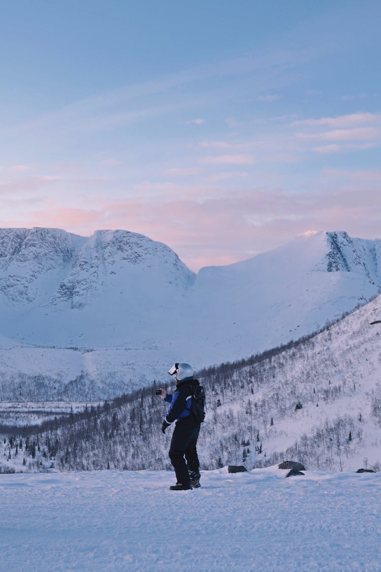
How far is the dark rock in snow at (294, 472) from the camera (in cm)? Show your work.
Opposite edges: (285, 476), (304, 473)
True span ≈ 38.1 cm
Apparent span = √((304 − 285)² + (476 − 473)²) = 19 px
Focal length ≈ 540 px
Depth = focal length × true span ÷ apparent span = 540 × 38.1 ÷ 19 = 1082.8 cm
